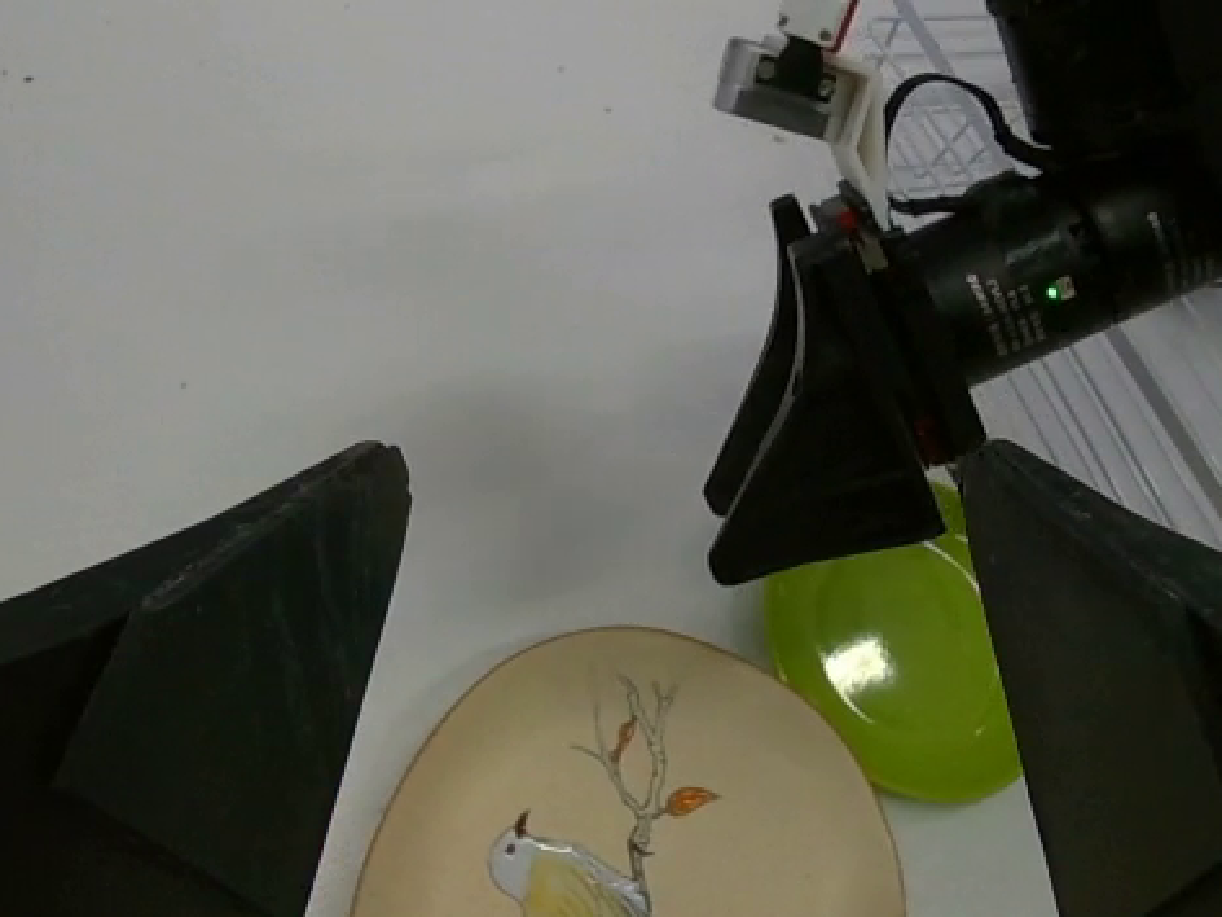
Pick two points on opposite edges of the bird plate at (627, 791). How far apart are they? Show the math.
Actual size ~ 18.0 cm
Edge pixels: (399, 790), (868, 790)
Apparent size = 868 - 399 = 469 px
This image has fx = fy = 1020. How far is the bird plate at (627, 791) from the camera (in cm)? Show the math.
Depth = focal length * actual size / apparent size = 1020 * 18.0 / 469 = 39.1 cm
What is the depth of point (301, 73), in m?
0.531
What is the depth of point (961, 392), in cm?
31.3
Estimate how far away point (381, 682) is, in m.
0.387
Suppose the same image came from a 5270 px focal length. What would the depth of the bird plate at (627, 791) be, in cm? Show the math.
Depth = focal length * actual size / apparent size = 5270 * 18.0 / 469 = 202.3 cm
